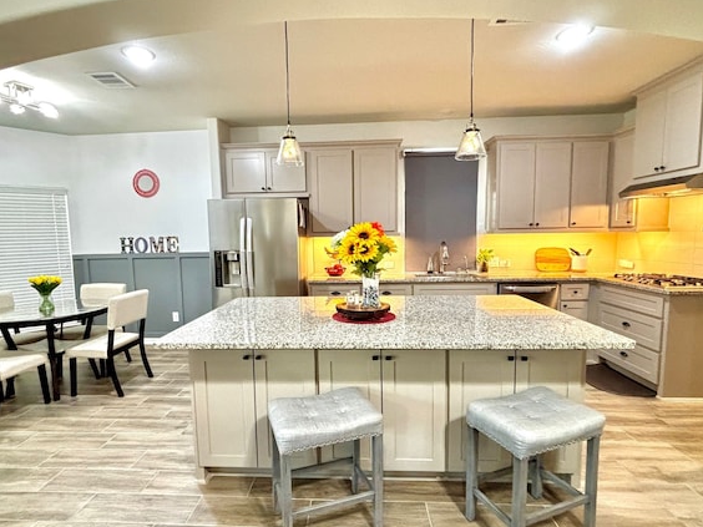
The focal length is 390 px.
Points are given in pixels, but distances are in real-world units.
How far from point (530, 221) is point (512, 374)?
2.72m

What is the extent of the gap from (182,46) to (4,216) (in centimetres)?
343

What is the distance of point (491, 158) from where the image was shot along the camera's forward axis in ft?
14.7

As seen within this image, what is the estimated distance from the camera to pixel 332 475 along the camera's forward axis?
2.07 meters

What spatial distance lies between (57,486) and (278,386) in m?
1.37

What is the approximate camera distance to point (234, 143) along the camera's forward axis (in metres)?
4.43

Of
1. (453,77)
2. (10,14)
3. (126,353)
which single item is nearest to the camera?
(10,14)

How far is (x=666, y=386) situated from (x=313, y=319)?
3.00m

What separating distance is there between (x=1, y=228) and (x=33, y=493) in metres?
3.63

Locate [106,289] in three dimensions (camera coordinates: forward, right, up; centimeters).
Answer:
(406, -261, -28)

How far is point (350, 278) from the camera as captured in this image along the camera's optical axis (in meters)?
4.18

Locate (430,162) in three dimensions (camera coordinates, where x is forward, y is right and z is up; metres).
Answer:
(4.62, 0.91, 1.17)

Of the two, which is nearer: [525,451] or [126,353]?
[525,451]

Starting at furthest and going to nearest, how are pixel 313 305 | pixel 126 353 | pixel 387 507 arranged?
pixel 126 353
pixel 313 305
pixel 387 507

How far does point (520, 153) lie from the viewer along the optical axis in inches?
167

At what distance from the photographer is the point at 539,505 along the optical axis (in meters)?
1.97

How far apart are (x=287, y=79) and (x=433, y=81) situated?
1227 millimetres

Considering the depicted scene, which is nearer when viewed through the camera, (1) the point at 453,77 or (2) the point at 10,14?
(2) the point at 10,14

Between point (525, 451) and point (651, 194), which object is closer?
point (525, 451)

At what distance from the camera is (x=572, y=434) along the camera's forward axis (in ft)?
5.25

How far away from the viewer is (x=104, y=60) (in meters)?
2.77

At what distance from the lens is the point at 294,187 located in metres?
4.36

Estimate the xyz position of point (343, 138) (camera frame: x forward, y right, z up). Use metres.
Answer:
(4.61, -0.10, 1.45)
